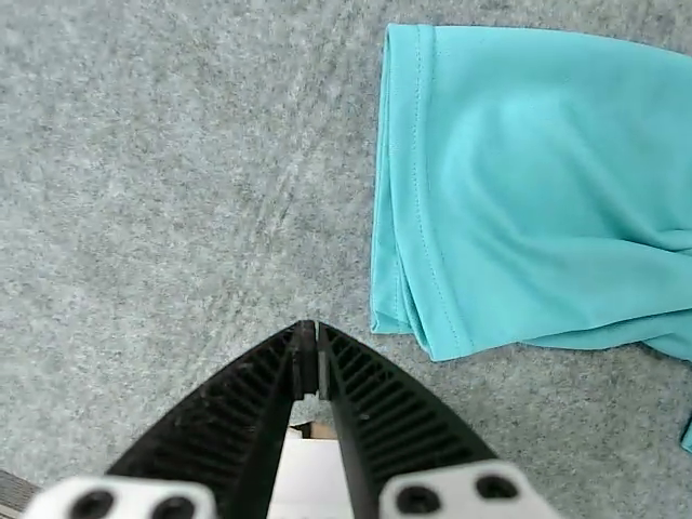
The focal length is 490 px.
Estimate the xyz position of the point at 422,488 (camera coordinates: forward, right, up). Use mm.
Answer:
(76, 13, -36)

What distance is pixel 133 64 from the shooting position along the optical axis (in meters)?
0.22

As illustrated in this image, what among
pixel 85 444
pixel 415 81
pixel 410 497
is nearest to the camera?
pixel 410 497

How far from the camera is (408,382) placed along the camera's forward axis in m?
0.10

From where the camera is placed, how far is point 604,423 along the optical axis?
25.3 centimetres

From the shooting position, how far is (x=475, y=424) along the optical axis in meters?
0.26

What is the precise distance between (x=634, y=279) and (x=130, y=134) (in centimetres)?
24.5

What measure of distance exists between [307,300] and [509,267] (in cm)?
9.7

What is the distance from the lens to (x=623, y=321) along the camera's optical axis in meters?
0.24

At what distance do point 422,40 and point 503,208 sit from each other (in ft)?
0.27

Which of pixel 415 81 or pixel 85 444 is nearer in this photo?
pixel 415 81

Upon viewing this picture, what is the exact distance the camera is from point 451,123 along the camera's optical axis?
219 mm

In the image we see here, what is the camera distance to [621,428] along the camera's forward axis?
254 millimetres

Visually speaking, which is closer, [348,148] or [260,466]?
[260,466]

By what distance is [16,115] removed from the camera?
0.22 m

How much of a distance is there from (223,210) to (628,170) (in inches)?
7.34

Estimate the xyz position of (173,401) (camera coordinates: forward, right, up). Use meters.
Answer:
(0.255, -0.084, -0.075)

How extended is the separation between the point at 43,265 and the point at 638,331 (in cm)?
29.1

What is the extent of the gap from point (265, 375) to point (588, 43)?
0.20 metres

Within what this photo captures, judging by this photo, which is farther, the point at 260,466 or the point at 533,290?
the point at 533,290

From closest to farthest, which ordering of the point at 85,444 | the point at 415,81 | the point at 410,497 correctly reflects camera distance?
1. the point at 410,497
2. the point at 415,81
3. the point at 85,444

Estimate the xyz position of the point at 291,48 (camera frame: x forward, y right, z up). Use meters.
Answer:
(0.215, -0.019, 0.091)

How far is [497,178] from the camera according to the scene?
0.728ft
